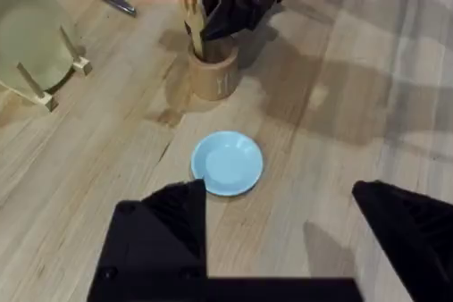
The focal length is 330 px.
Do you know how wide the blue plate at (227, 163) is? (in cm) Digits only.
7.9
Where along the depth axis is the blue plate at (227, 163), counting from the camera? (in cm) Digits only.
36.5
